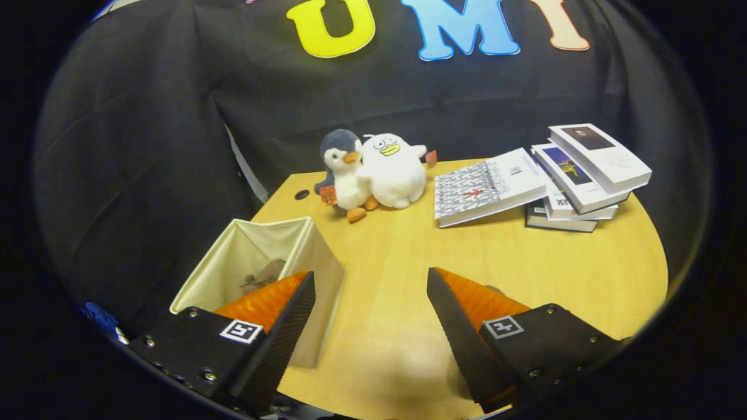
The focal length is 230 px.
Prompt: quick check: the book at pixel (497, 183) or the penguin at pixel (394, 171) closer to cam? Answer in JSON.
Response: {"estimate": "book"}

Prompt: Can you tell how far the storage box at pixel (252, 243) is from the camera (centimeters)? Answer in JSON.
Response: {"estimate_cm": 42.2}

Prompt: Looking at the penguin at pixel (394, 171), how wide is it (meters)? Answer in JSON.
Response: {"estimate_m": 0.155}

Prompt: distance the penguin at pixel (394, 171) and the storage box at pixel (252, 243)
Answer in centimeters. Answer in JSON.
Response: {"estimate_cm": 36.0}

